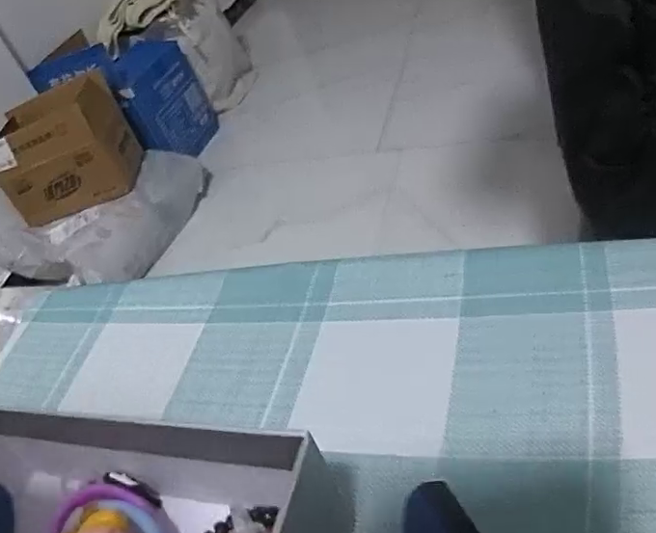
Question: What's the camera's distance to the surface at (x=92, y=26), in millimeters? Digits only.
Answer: 1468

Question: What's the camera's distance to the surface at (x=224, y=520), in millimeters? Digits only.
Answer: 219

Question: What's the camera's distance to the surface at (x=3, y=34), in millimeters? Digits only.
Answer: 1178

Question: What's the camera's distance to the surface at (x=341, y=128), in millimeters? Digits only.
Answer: 1327

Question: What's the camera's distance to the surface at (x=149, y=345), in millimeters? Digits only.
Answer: 326

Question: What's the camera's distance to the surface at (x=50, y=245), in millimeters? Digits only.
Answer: 1095

